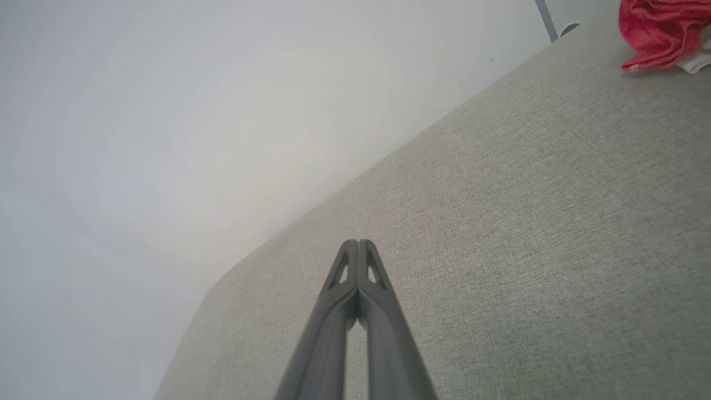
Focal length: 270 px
Input: What distance separates point [517, 234] from the camera? Measure in inches. Number only.
Output: 7.3
Input: Quick one: depth of point [548, 189]? Measure in inches. Number only.
Output: 7.6
Input: Please tell me the depth of point [512, 104] as seen from the camera. Measure in inches. Number only.
Output: 11.4
Input: In the actual world, point [512, 104] is how far from point [255, 138]? Measure in inches. Number only.
Output: 21.7
